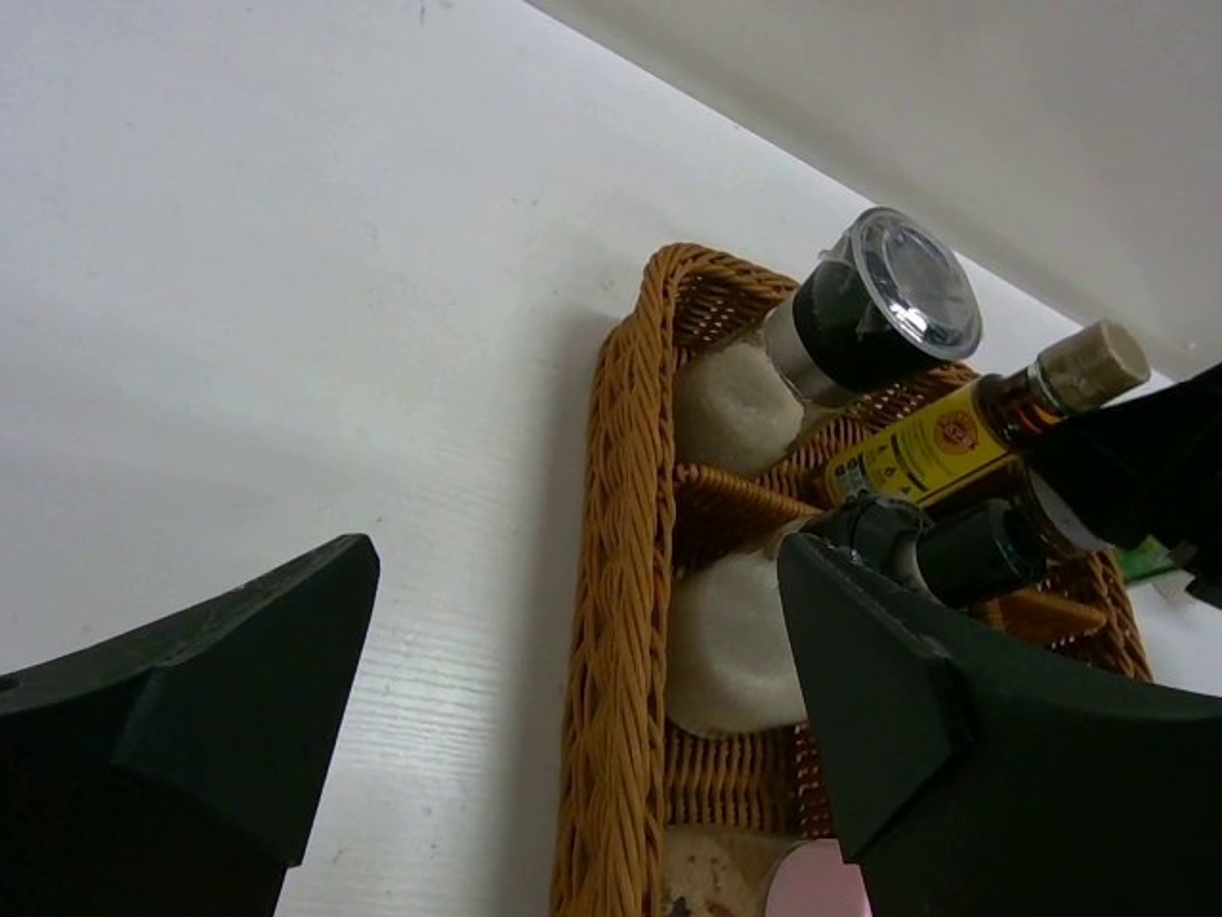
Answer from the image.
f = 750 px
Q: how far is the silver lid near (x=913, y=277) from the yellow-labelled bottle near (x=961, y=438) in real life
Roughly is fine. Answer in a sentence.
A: As the crow flies, the yellow-labelled bottle near (x=961, y=438) to the silver lid near (x=913, y=277) is 3 in.
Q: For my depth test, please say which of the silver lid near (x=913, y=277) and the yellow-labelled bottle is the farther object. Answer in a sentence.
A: Of the silver lid near (x=913, y=277) and the yellow-labelled bottle, the more distant from the viewpoint is the yellow-labelled bottle.
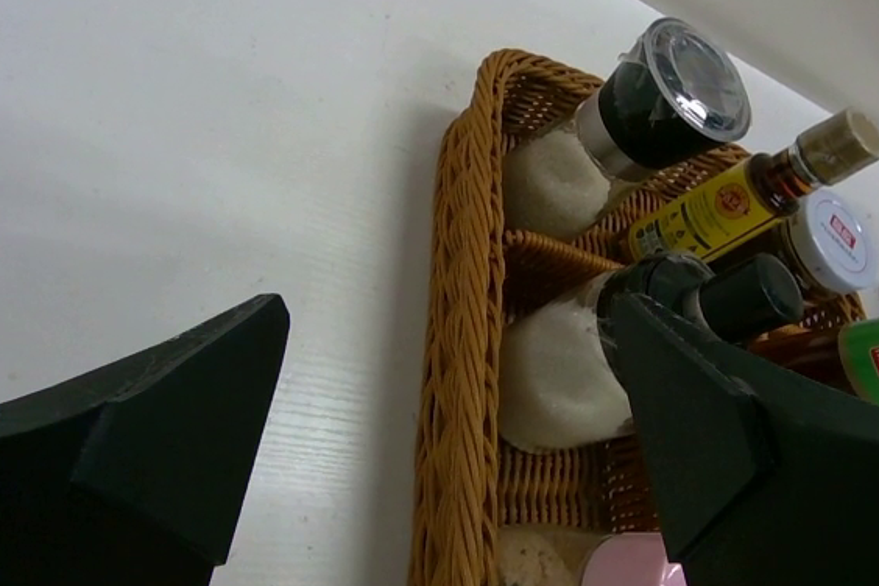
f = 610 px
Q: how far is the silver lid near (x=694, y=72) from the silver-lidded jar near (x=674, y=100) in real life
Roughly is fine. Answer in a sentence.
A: As the crow flies, the silver-lidded jar near (x=674, y=100) to the silver lid near (x=694, y=72) is 1 in.
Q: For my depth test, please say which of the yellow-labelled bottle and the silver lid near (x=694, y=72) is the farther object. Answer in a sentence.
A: Of the yellow-labelled bottle and the silver lid near (x=694, y=72), the more distant from the viewpoint is the yellow-labelled bottle.
